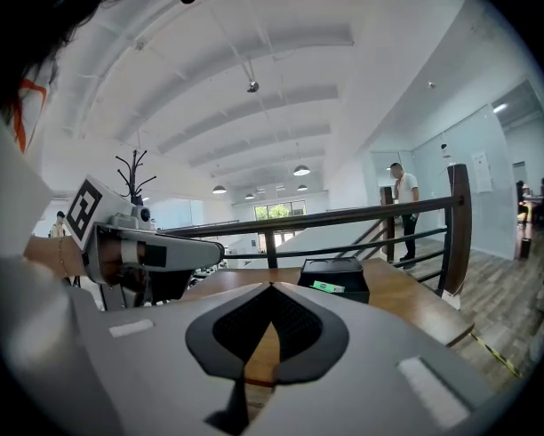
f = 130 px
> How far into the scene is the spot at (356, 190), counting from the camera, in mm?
3115
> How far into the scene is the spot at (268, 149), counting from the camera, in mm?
4197
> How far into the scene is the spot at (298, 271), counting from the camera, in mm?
673
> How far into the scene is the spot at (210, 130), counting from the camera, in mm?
3104
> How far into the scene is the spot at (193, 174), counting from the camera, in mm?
4738
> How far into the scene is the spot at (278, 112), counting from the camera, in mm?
2838
